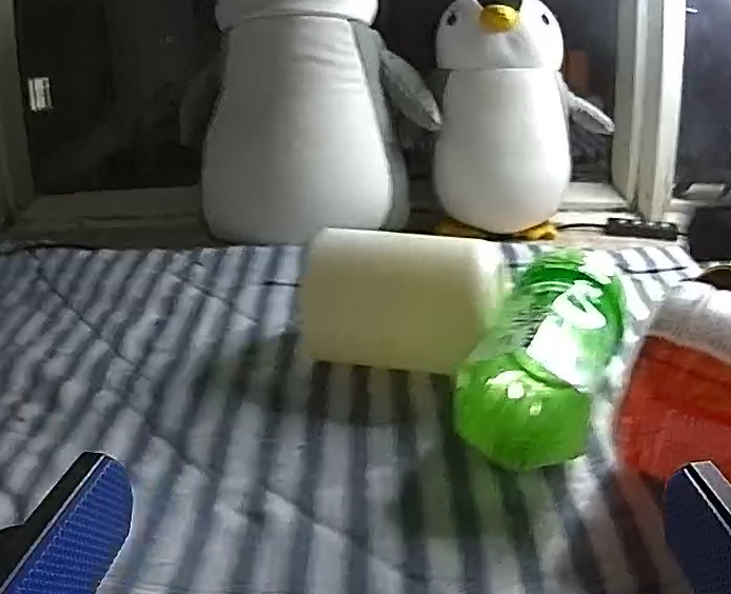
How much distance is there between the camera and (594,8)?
56.2 centimetres

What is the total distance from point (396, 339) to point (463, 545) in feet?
0.385

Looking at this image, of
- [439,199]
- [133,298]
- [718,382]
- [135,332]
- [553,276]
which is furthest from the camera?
[439,199]

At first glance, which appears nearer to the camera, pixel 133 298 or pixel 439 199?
pixel 133 298

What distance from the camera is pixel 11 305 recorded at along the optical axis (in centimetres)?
43.8

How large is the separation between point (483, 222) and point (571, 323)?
28.1 centimetres

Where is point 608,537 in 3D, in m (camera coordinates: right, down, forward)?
(0.095, 0.096, 0.232)

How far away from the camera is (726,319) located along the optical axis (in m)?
0.224

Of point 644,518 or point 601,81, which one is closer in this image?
point 644,518

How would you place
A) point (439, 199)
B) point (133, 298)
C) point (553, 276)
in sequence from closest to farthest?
1. point (553, 276)
2. point (133, 298)
3. point (439, 199)

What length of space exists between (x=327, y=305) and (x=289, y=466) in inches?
3.38

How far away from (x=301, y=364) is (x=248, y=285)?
10.8cm

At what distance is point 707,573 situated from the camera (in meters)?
0.087

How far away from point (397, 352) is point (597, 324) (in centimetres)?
10.2

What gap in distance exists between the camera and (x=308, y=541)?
0.243m

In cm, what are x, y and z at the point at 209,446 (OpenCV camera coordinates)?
(-7.5, 7.1, 29.9)

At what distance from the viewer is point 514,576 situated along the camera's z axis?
22.1cm

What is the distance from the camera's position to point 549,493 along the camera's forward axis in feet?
0.854

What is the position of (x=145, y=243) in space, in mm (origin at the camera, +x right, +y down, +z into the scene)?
(-201, -47, 569)

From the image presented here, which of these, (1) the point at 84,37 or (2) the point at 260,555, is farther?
(1) the point at 84,37

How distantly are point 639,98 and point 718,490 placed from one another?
0.561m

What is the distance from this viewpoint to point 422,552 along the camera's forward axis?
236mm

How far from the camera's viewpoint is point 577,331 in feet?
0.895
